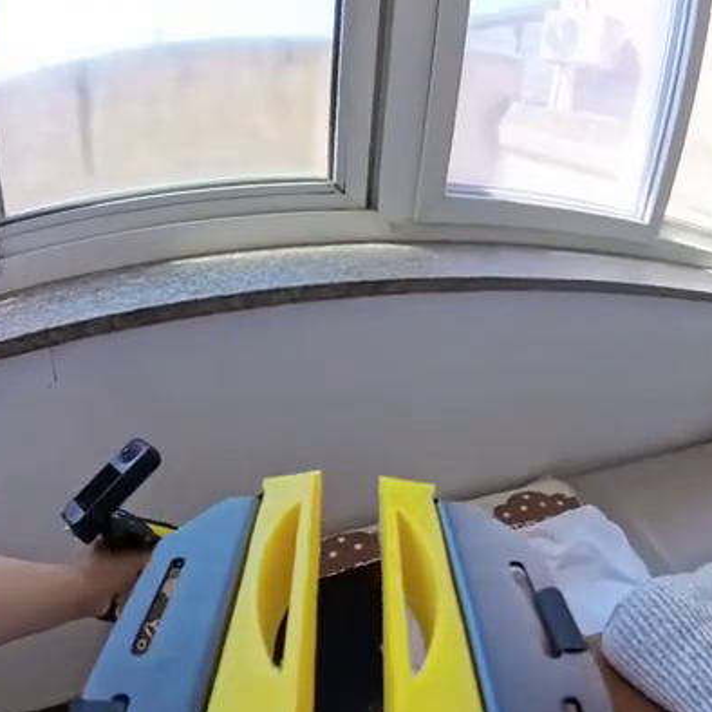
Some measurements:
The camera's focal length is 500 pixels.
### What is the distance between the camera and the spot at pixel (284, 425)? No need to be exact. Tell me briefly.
Its depth is about 40 in.

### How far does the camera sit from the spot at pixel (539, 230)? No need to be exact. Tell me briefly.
I'd say 52 in.

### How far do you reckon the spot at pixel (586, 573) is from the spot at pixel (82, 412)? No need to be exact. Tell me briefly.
It's about 42 in.

